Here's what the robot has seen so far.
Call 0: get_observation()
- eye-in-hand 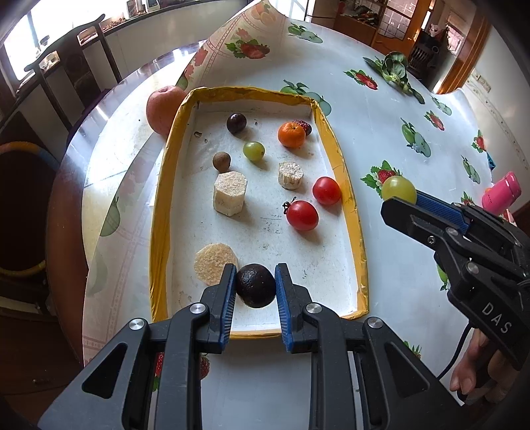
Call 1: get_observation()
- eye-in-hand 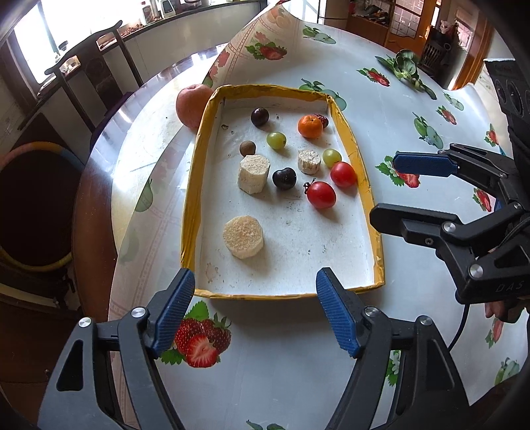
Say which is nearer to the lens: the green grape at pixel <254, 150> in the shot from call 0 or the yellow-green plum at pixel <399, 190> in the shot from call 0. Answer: the yellow-green plum
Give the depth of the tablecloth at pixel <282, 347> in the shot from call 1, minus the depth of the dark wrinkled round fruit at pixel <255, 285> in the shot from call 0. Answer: 0.06 m
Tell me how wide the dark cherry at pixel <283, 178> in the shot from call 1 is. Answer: 0.03 m
